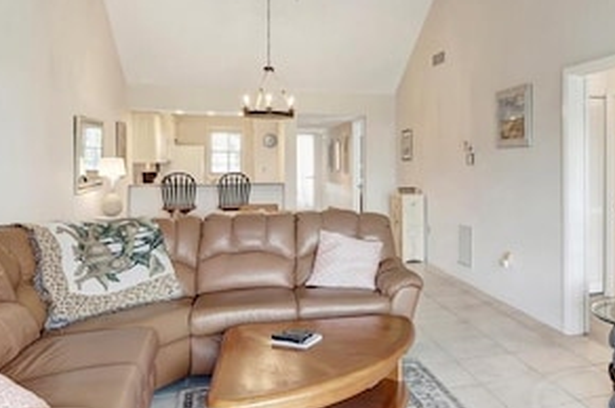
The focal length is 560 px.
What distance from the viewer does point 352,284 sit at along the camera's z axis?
3916 mm

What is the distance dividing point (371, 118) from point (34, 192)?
5067 millimetres

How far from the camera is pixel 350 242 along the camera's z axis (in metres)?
4.09

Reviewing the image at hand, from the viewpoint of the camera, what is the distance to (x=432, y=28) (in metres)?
6.51

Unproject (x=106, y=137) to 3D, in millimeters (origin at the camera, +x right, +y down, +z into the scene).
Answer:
(-1990, -717, 6344)

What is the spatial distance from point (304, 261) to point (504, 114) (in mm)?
2213

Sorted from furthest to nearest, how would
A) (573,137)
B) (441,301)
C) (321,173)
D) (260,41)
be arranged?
1. (321,173)
2. (260,41)
3. (441,301)
4. (573,137)

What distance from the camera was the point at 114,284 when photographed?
3672 mm

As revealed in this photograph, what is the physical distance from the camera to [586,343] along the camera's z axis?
382cm

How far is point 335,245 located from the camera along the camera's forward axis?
4094 mm

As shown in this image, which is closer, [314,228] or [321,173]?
[314,228]

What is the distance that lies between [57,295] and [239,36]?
4.43m

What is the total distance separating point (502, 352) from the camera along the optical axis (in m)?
3.82

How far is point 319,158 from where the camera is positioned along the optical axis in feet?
44.7

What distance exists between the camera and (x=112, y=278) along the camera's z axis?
12.1 feet

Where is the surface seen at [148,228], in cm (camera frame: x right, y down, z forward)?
(-99, 14, 401)

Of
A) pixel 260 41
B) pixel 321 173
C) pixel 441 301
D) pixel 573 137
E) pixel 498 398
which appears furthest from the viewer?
pixel 321 173

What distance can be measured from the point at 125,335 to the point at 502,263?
10.7 ft

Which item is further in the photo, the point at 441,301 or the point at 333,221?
the point at 441,301

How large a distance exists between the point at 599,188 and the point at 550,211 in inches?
30.5

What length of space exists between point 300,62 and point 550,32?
4102 mm

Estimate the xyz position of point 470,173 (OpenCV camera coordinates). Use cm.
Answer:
(171, -32, 558)
